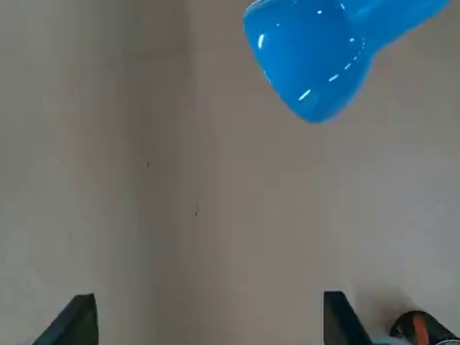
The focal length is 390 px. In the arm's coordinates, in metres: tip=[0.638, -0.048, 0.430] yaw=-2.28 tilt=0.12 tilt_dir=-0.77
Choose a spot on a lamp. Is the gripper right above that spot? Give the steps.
Lamp: pixel (316, 38)
Going straight down, the gripper lands at: (228, 198)
Offset right in the picture ≈ 0.065 m
Offset up in the picture ≈ 0.138 m
Picture right, in the arm's axes = (cos(yaw), sin(yaw)) = (cos(-2.28), sin(-2.28)) = (-0.651, -0.759)
Picture up, in the arm's axes = (-sin(yaw), cos(yaw)) = (0.759, -0.651)
Move = offset right × picture right + offset up × picture up = 0.065 × (-0.651, -0.759) + 0.138 × (0.759, -0.651) = (0.062, -0.139) m
Target = tip + move = (0.638, -0.048) + (0.062, -0.139) = (0.700, -0.187) m
Distance to move = √(0.062² + (-0.139)²) = 0.152 m
Lined up (within 0.02 m)? 0.152 ≥ 0.02, so no
